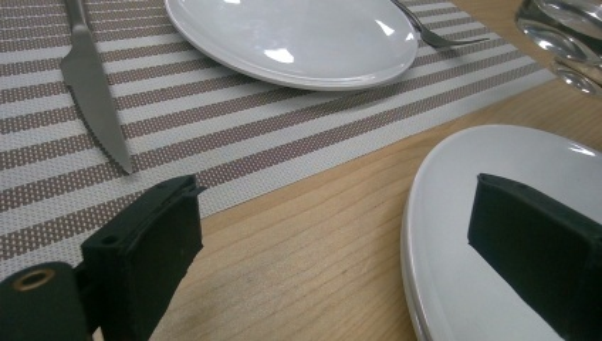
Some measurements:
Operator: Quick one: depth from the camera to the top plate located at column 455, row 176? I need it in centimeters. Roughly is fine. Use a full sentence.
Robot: From the viewpoint of this photo, the top plate located at column 455, row 176 is 17 centimeters away.
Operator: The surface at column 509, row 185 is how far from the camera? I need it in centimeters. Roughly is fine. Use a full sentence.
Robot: Along the camera's viewing axis, the surface at column 509, row 185 is 9 centimeters out.
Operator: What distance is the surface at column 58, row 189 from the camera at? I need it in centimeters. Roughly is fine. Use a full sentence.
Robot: The range from the camera to the surface at column 58, row 189 is 14 centimeters.
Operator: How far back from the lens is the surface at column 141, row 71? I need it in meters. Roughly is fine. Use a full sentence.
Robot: The surface at column 141, row 71 is at a depth of 0.19 meters.
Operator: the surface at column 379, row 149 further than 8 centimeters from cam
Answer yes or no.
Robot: Yes
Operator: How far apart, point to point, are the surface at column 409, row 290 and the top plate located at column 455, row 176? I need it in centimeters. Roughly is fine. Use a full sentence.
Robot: The surface at column 409, row 290 and the top plate located at column 455, row 176 sit about 8 centimeters from each other.
